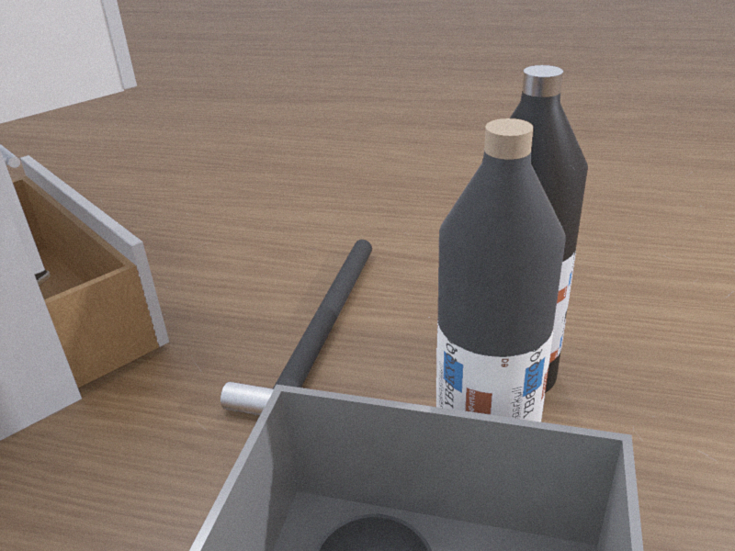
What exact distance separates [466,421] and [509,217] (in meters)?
0.153

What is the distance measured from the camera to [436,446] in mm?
503

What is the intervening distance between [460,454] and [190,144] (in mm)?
942

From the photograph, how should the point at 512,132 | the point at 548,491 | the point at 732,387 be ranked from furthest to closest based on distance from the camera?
the point at 732,387, the point at 548,491, the point at 512,132

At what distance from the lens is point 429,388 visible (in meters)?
0.678

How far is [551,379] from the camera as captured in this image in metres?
0.662

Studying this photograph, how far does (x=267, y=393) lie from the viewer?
2.116ft

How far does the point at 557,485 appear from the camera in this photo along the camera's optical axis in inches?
19.44

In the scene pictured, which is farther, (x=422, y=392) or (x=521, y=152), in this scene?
(x=422, y=392)

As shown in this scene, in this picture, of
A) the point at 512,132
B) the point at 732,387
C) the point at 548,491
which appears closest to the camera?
the point at 512,132

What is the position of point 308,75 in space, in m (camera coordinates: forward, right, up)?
(1.595, -0.142, 0.478)

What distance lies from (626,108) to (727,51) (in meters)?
0.502

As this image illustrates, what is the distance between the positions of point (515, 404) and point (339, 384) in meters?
0.232

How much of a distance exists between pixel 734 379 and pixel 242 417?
49.3 centimetres

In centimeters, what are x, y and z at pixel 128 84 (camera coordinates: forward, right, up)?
(60.6, -21.7, 17.4)

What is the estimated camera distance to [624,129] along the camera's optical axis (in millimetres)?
1225

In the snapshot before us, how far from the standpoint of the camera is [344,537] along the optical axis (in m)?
0.516

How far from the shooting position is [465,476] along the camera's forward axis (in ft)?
1.682

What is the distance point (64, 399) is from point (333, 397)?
1.090ft

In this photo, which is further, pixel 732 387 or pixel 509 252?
pixel 732 387

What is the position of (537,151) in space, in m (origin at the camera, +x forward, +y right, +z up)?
(0.530, 0.135, 0.098)

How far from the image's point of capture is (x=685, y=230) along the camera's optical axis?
0.917 m

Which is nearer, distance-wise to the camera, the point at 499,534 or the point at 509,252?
the point at 509,252
